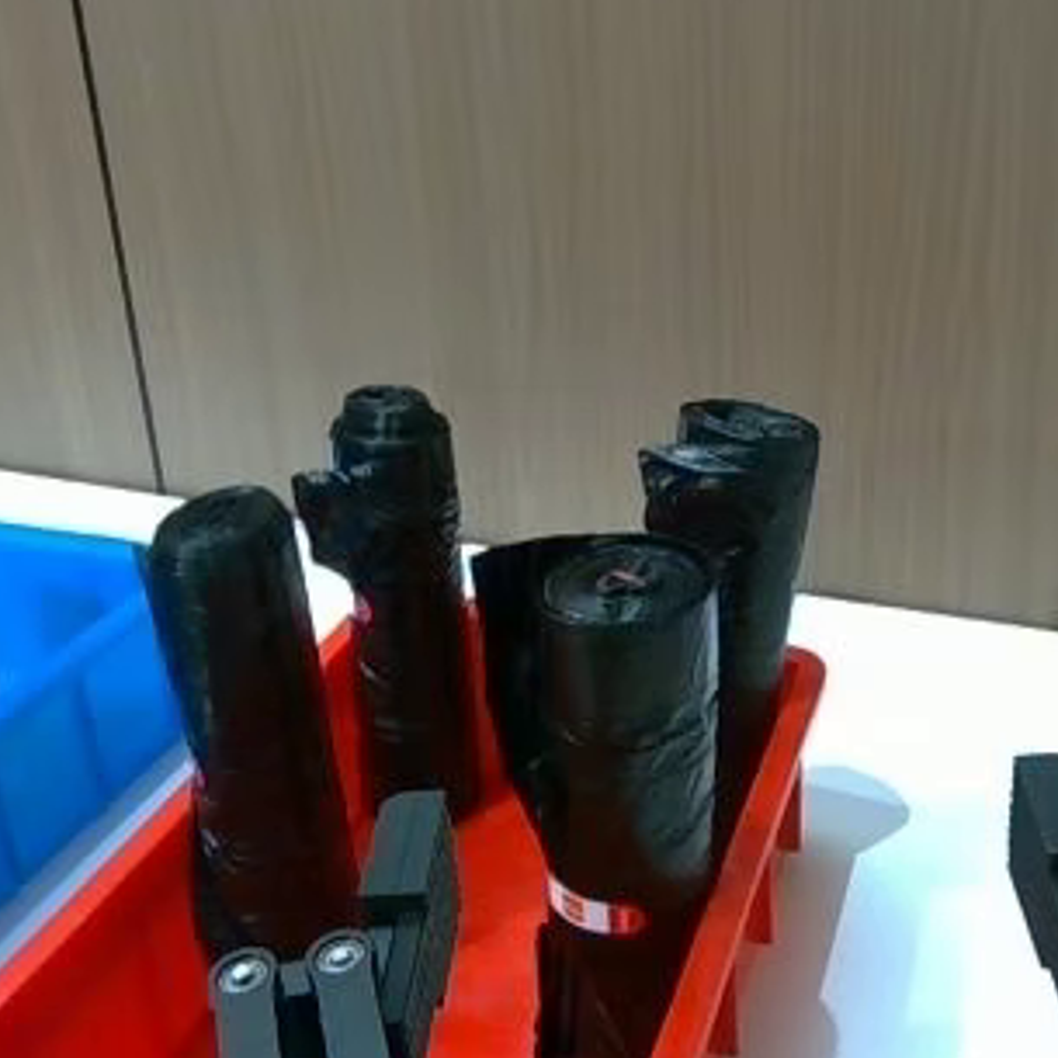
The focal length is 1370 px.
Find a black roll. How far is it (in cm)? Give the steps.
Pixel: (227, 591)
Endpoints: (185, 734), (325, 713)
Size in the image = sqrt((325 - 185)**2 + (734 - 713)**2) = 142 px
Real size ~ 3.8 cm
Distance from the camera = focal length * real size / size in the image = 1370 * 3.8 / 142 = 36.7 cm
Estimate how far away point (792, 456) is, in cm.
42.2
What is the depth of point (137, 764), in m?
0.524
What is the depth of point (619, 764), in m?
0.337
